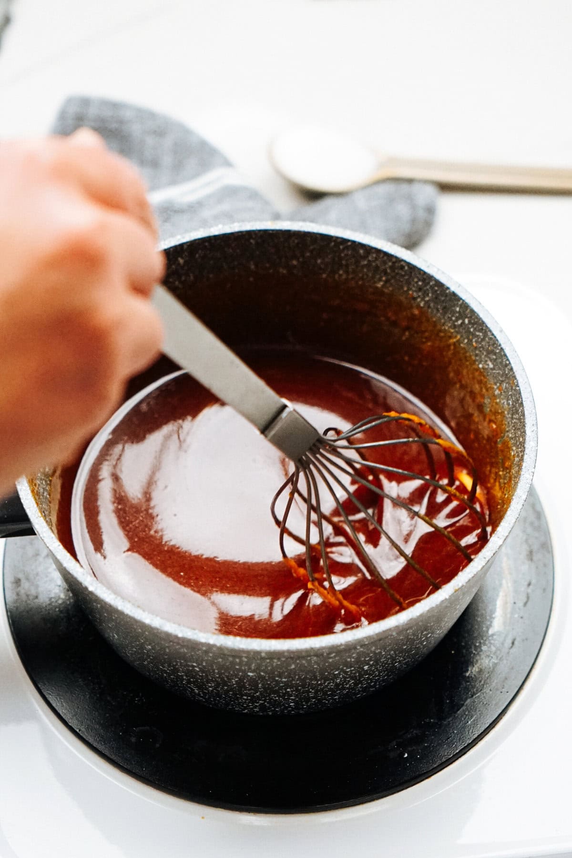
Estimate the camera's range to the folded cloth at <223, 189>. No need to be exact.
Somewhere near 532 mm.

